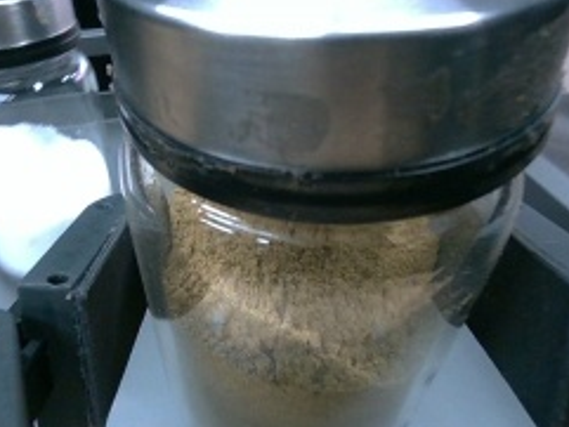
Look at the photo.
Prompt: Would the spot at [168, 421] be more than 70mm from the camera in this shot?
a: Yes
b: No
Response: a: Yes

Prompt: At what distance from the camera does the spot at [64, 258] appear?
a: 41mm
b: 174mm
c: 84mm
Response: c: 84mm

Prompt: Estimate depth: the spot at [400, 189].
a: 60mm
b: 269mm
c: 568mm
d: 127mm
Response: a: 60mm

